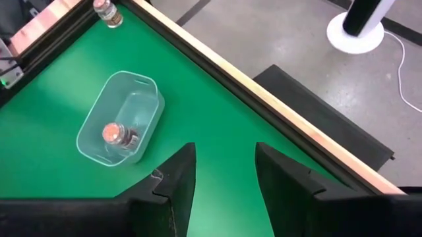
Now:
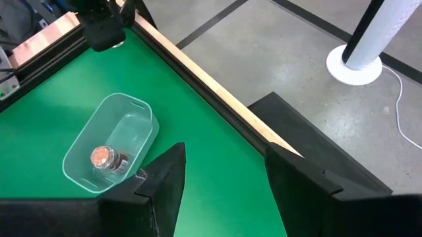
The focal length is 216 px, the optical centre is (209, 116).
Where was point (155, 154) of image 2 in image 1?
[164, 127]
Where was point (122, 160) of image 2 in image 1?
[133, 136]
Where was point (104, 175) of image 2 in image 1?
[116, 150]
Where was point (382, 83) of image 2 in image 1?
[384, 49]
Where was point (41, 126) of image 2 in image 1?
[50, 110]
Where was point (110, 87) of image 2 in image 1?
[113, 68]
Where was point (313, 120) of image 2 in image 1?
[315, 92]
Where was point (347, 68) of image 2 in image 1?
[348, 36]
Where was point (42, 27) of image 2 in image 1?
[33, 15]
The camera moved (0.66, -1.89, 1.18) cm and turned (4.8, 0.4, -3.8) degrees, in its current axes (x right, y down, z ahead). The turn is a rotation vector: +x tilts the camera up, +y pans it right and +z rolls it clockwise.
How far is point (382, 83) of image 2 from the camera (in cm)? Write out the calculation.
Match in image 1: (384, 49)
Lens distortion: small
Without the rotation = (384, 49) rotated by (-4.8, -0.4, 3.8) degrees = (381, 80)
Disparity in y = 80 − 83 = -3 px, too small to triangulate
Depth ≈ 123.5 cm
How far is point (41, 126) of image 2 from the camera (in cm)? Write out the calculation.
Match in image 1: (50, 110)
Lens distortion: small
Without the rotation = (50, 110) rotated by (-4.8, -0.4, 3.8) degrees = (48, 117)
Disparity in y = 117 − 126 = -9 px, too small to triangulate
Depth ≈ 45.6 cm
